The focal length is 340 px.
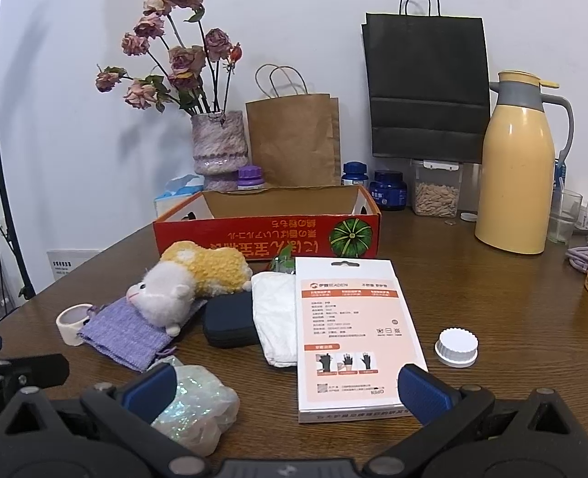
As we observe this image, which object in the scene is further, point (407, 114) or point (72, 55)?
point (72, 55)

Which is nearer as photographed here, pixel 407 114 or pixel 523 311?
pixel 523 311

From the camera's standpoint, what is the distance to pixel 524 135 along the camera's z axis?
1.449 feet

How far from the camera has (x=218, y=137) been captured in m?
0.74

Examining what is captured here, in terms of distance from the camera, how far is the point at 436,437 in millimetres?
59

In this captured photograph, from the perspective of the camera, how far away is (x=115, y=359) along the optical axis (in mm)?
273

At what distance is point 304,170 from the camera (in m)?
0.76

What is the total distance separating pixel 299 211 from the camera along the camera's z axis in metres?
0.69

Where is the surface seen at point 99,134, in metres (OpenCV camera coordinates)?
(-0.623, -0.363, 0.943)

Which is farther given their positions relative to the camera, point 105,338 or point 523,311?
point 523,311

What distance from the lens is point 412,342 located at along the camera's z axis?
0.793 ft

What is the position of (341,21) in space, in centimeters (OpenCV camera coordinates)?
(11.5, -53.1, 69.5)

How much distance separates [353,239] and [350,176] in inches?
13.31

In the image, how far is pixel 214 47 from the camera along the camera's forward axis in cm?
60.4

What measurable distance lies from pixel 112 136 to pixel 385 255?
2.964ft

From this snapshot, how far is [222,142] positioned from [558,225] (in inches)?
29.37

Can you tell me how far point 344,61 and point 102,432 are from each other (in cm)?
83.7
